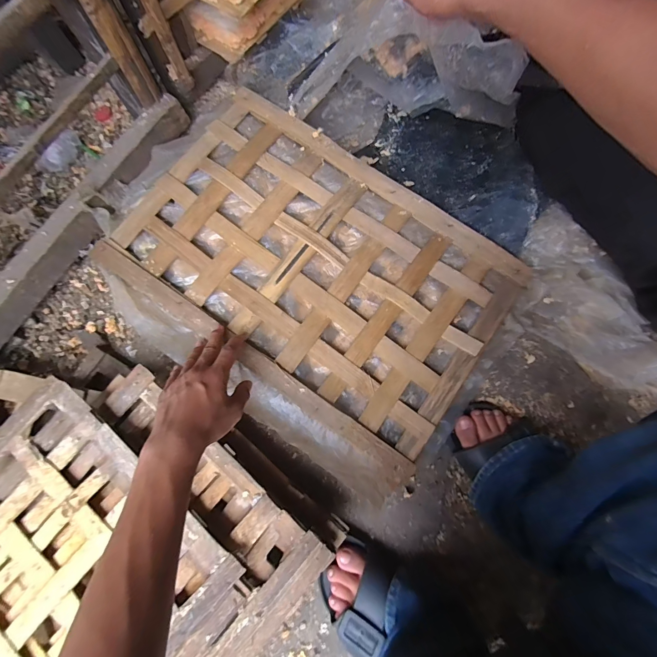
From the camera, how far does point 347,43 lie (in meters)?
0.429

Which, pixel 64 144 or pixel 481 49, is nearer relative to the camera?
pixel 481 49

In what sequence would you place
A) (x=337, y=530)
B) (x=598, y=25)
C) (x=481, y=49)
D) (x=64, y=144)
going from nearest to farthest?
(x=598, y=25) < (x=481, y=49) < (x=337, y=530) < (x=64, y=144)

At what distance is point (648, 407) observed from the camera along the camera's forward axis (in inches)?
20.50

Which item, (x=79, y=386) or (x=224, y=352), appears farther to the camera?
(x=79, y=386)

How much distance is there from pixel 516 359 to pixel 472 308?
0.403 feet

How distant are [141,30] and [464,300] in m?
0.601

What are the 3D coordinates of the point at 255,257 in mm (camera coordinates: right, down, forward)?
(-108, -105, 509)

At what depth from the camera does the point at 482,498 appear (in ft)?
1.525

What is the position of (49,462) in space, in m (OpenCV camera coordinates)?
(-0.346, 0.167, 0.424)

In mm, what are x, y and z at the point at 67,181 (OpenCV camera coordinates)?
(-474, -266, 620)

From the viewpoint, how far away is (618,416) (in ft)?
1.693

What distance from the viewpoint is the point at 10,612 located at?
414 mm

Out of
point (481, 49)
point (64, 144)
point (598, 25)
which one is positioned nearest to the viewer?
point (598, 25)

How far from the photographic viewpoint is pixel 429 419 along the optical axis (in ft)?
1.499

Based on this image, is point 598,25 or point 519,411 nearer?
point 598,25

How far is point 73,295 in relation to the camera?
1.852ft

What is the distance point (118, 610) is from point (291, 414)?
272mm

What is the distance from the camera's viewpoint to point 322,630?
18.60 inches

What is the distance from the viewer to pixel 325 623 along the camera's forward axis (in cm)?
47.4

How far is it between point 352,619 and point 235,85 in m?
0.868

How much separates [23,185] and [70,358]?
342 millimetres

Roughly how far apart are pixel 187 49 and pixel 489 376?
721mm
